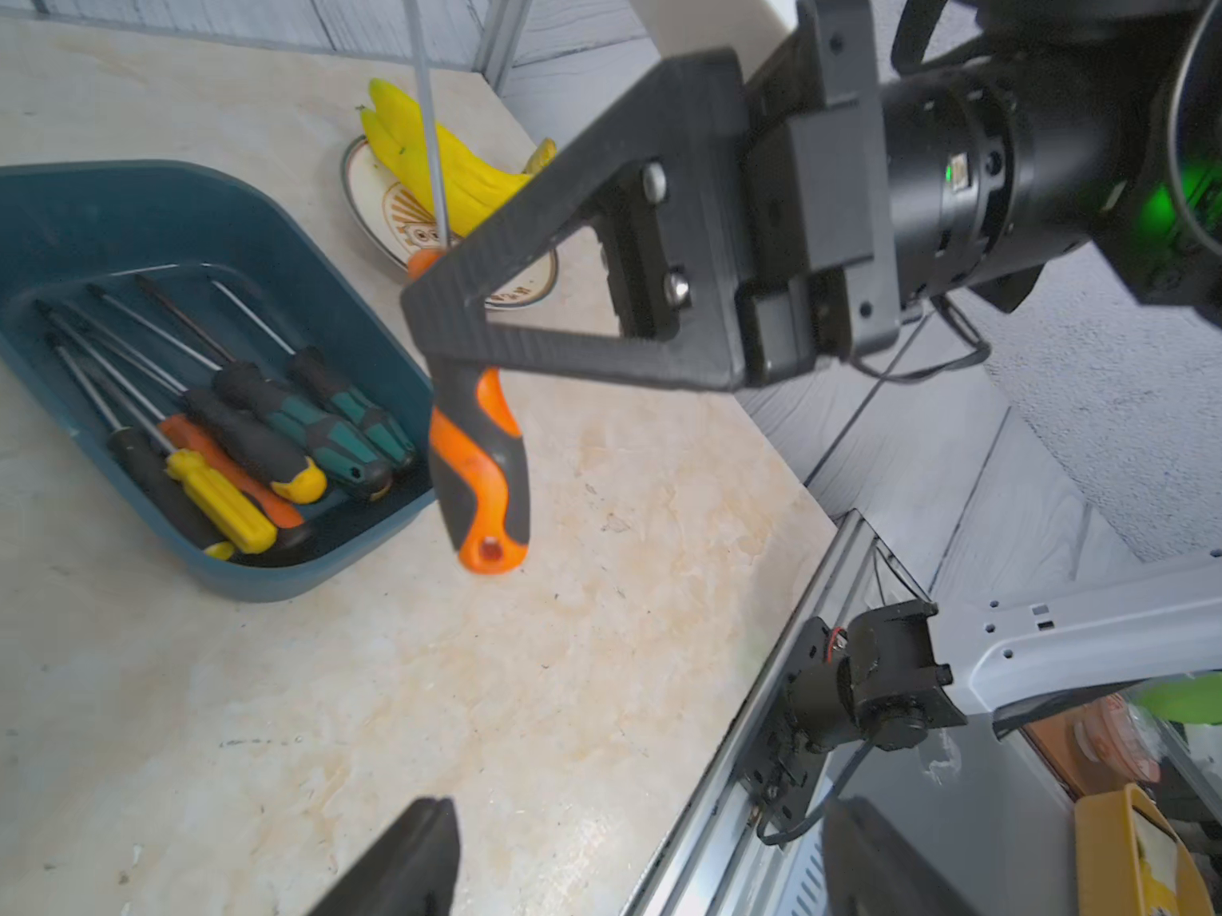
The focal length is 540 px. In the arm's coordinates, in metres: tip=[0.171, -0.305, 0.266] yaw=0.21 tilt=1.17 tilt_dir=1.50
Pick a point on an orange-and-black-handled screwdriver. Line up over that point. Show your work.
Orange-and-black-handled screwdriver: pixel (475, 434)
Where the gripper would land: (345, 877)
Error right in the image ≈ -0.036 m, ignoring height (the point only appears right of the landing spot because of the viewpoint)
Error up in the image ≈ 0.074 m
Image right, in the arm's axes = (cos(yaw), sin(yaw)) = (cos(0.21), sin(0.21)) = (0.978, 0.208)
Image up, in the arm's axes = (-sin(yaw), cos(yaw)) = (-0.208, 0.978)
Move = error right × image right + error up × image up = -0.036 × (0.978, 0.208) + 0.074 × (-0.208, 0.978) = (-0.051, 0.065) m
Goal = tip + move = (0.171, -0.305) + (-0.051, 0.065) = (0.120, -0.240) m
Length of the move = √((-0.051)² + 0.065²) = 0.083 m
Lined up to begin with (within 0.02 m)? 0.083 ≥ 0.02, so no
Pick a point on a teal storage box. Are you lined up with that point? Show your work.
Teal storage box: pixel (17, 234)
Where the gripper would land: (345, 877)
Error right in the image ≈ -0.242 m
Error up in the image ≈ 0.259 m
Image right, in the arm's axes = (cos(yaw), sin(yaw)) = (cos(0.21), sin(0.21)) = (0.978, 0.208)
Image up, in the arm's axes = (-sin(yaw), cos(yaw)) = (-0.208, 0.978)
Move = error right × image right + error up × image up = -0.242 × (0.978, 0.208) + 0.259 × (-0.208, 0.978) = (-0.291, 0.203) m
Goal = tip + move = (0.171, -0.305) + (-0.291, 0.203) = (-0.120, -0.102) m
Length of the move = √((-0.291)² + 0.203²) = 0.355 m
Lined up (within 0.02 m)? 0.355 ≥ 0.02, so no
